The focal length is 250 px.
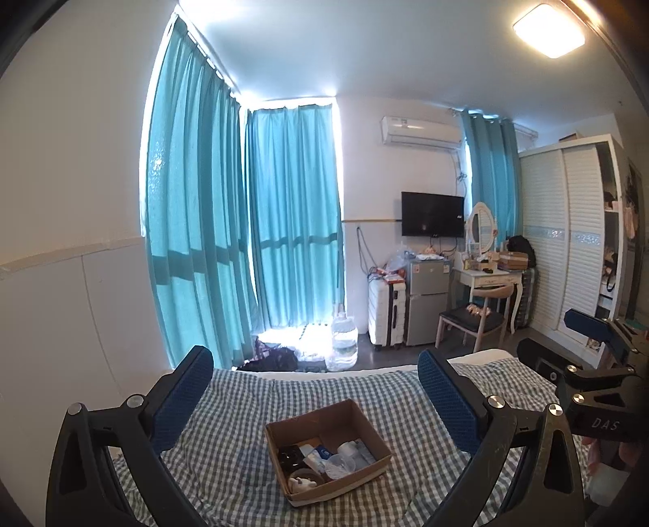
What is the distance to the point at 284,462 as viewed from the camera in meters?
0.440

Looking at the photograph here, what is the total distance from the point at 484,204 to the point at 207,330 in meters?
2.893

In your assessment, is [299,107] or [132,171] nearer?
[132,171]

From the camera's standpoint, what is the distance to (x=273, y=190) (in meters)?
2.391

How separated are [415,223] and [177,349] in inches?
88.11

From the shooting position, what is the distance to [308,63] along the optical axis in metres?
1.435

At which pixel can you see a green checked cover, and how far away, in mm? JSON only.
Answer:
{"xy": [252, 466], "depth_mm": 441}

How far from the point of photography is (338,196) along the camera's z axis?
2401mm

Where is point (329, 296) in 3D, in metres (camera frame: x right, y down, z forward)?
(0.155, 0.188, 2.626)

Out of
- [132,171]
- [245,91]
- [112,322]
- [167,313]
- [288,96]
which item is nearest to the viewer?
[112,322]

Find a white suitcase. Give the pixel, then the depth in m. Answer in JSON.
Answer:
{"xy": [385, 312], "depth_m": 2.096}

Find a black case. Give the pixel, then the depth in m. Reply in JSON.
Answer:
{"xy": [290, 456], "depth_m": 0.454}

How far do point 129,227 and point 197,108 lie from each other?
1.006 m

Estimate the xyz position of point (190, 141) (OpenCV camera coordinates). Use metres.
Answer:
(-0.730, -0.802, 1.170)

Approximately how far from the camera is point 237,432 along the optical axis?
1.779 feet

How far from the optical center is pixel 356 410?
52.3 centimetres

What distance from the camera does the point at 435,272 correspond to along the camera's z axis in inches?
80.73

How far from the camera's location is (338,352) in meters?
1.930

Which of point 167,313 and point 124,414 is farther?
point 167,313

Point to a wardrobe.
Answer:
(568, 243)

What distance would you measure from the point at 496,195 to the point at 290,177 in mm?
2344

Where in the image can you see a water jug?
(343, 341)

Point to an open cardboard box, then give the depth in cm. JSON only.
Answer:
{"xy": [357, 418], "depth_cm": 52.1}
